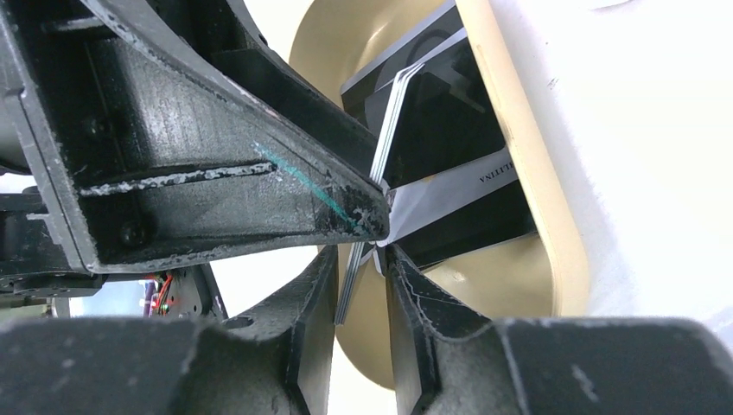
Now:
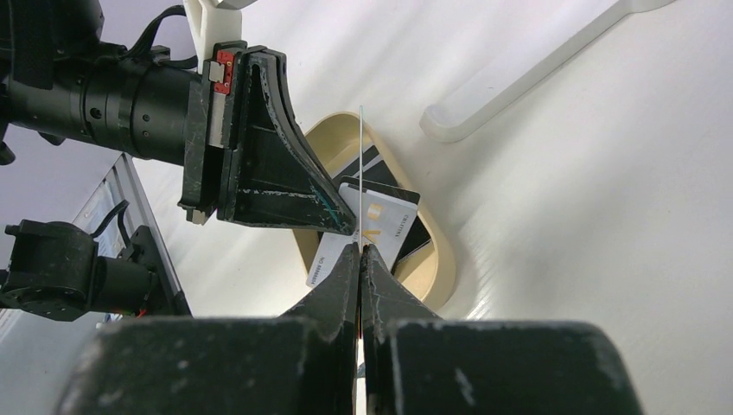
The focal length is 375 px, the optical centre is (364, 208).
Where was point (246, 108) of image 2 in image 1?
moved
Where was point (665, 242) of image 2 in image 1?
out of view
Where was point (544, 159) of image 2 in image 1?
out of view
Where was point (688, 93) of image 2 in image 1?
out of view
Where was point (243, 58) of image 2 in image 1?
moved
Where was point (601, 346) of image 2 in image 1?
on the gripper
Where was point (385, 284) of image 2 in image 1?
on the gripper
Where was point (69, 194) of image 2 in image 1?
hidden
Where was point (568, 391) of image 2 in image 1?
on the gripper
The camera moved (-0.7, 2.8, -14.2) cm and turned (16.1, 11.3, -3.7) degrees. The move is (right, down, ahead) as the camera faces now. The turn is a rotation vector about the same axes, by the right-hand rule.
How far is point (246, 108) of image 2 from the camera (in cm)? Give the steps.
Match in image 1: it moved, so can't triangulate
Depth by eye ~ 19.7 cm
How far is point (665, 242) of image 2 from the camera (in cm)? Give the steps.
Match in image 1: out of view, so can't triangulate
Depth by eye ~ 21.0 cm
